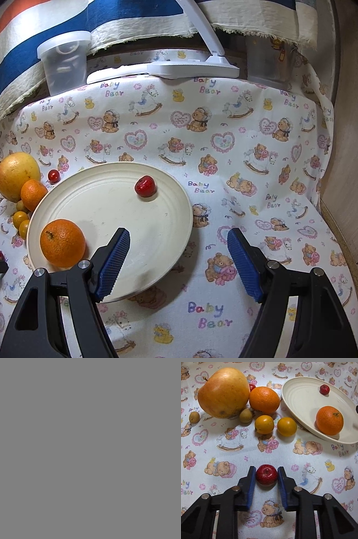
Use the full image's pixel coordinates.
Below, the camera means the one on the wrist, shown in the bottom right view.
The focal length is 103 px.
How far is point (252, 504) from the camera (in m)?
0.11
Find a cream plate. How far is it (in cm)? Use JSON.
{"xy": [299, 398], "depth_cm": 19.3}
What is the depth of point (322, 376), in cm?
23.3
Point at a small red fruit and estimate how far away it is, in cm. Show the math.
Location: (266, 475)
Edges: (265, 486), (267, 464)
Span in pixels = sqrt((267 - 265)^2 + (486 - 464)^2) = 22 px
Physical span: about 2.5 cm
Depth = focal length * physical span / span in pixels = 103 * 2.5 / 22 = 11.7 cm
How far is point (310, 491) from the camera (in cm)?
11.6
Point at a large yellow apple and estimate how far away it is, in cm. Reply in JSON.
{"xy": [223, 393], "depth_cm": 11.2}
